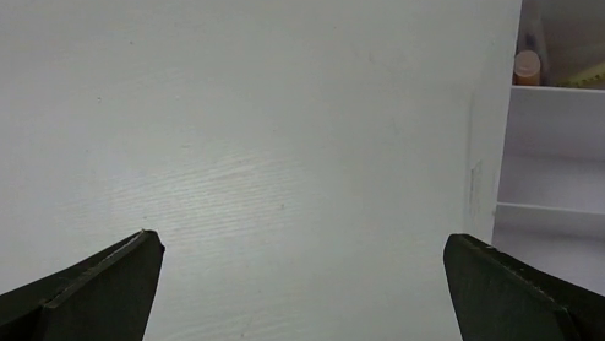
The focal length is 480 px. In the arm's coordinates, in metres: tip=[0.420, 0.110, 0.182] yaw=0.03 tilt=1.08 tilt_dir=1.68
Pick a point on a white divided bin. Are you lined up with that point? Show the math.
White divided bin: at (604, 195)
Where the gripper would land if lowered vertically: (345, 265)
Error right in the picture ≈ 0.165 m
Error up in the picture ≈ 0.041 m
Picture right, in the arm's axes = (cos(yaw), sin(yaw)) = (cos(0.03), sin(0.03)) = (1.000, 0.030)
Picture up, in the arm's axes = (-sin(yaw), cos(yaw)) = (-0.030, 1.000)
Move = error right · picture right + error up · picture up = 0.165 · (1.000, 0.030) + 0.041 · (-0.030, 1.000) = (0.164, 0.046) m
Target = tip + move = (0.420, 0.110) + (0.164, 0.046) = (0.584, 0.156) m
Length of the move = √(0.164² + 0.046²) = 0.170 m
Lined up (within 0.02 m)? 0.170 ≥ 0.02, so no
